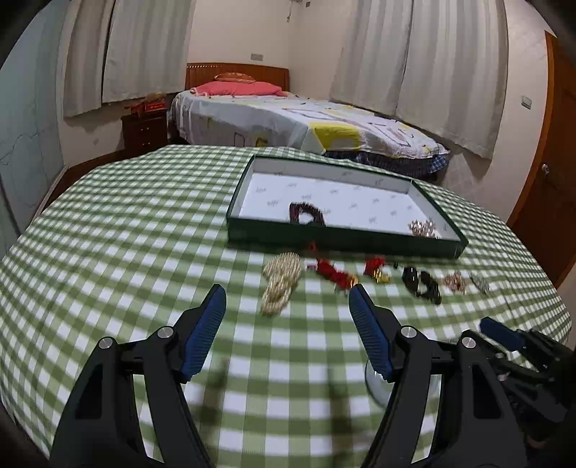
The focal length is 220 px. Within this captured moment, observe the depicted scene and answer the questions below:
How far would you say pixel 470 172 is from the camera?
1.240 meters

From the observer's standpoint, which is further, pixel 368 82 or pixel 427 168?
pixel 368 82

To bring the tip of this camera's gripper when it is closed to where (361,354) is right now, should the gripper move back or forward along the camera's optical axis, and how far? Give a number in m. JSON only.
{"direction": "forward", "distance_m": 0.021}

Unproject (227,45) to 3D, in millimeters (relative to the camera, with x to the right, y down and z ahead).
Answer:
(-701, -2146, 1803)

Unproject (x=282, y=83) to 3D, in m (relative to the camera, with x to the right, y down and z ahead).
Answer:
(-0.079, -1.955, 2.444)

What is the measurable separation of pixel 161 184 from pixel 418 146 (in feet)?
4.337

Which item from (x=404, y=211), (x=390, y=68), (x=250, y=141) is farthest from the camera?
(x=390, y=68)

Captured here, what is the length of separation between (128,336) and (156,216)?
174mm

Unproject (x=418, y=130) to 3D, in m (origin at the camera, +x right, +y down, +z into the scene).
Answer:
(1.063, -0.835, 1.447)

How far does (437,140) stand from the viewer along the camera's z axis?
1.366 metres

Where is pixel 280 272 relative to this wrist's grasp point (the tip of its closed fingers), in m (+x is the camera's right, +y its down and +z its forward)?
(-0.007, 0.001, 0.068)

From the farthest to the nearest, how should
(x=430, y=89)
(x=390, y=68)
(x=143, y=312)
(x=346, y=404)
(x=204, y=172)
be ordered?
(x=390, y=68) → (x=430, y=89) → (x=204, y=172) → (x=143, y=312) → (x=346, y=404)

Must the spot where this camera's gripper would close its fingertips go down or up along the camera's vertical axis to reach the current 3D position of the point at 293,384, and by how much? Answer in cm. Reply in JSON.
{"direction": "down", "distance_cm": 7.2}

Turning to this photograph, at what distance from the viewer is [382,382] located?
13.2cm

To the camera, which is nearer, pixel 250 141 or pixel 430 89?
pixel 250 141

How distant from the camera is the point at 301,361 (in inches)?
5.73

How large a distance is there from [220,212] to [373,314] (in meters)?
0.244

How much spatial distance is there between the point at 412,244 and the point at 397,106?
1.880 metres

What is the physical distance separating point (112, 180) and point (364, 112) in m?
1.814

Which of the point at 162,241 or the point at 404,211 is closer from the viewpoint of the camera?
the point at 162,241

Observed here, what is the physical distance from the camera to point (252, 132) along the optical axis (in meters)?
0.789

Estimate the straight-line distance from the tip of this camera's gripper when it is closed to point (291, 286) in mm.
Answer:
66

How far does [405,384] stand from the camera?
0.049 m

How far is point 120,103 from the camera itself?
1.455m

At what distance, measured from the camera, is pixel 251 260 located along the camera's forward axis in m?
0.225

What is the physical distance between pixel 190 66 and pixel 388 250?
8.413ft

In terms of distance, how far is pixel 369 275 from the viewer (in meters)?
0.225
